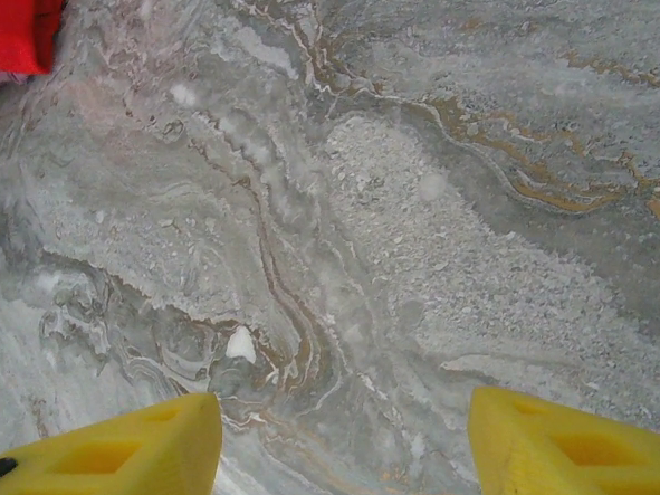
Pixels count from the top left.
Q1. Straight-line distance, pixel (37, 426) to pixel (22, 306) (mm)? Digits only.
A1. 105

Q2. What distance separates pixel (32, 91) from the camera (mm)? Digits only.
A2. 447

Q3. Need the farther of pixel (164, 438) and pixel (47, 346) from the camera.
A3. pixel (47, 346)

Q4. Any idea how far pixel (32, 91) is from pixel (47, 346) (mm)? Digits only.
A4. 273

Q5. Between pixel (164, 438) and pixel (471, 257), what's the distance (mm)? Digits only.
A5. 132

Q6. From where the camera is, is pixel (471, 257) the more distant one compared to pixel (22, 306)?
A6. No.

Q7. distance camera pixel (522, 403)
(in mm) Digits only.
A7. 81

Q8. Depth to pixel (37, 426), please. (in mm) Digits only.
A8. 329

